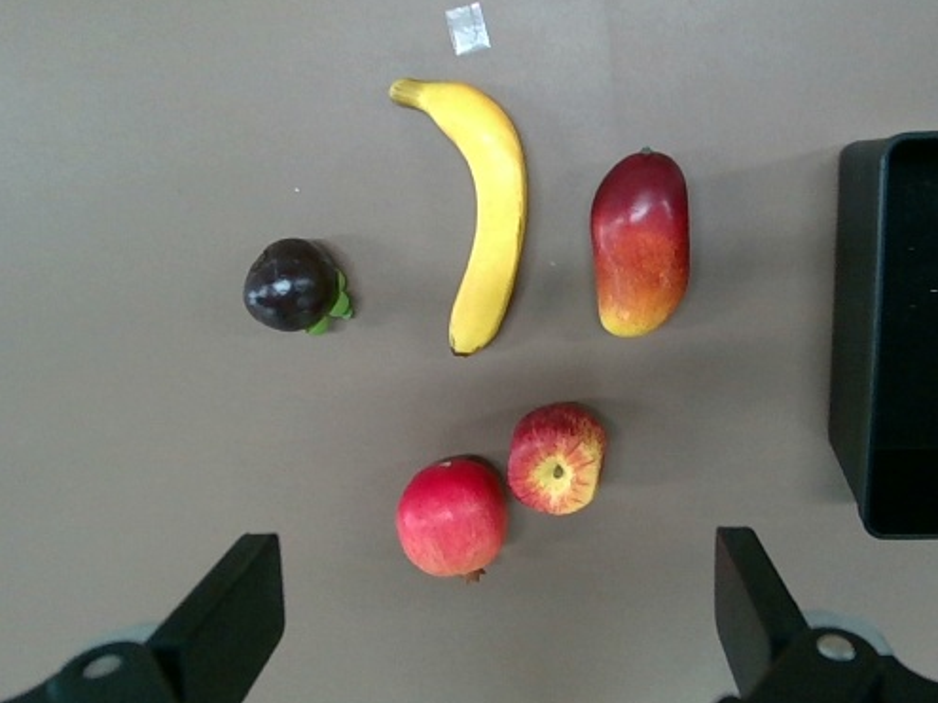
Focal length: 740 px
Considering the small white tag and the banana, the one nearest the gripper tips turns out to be the banana.
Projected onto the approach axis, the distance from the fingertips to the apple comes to 12 inches.
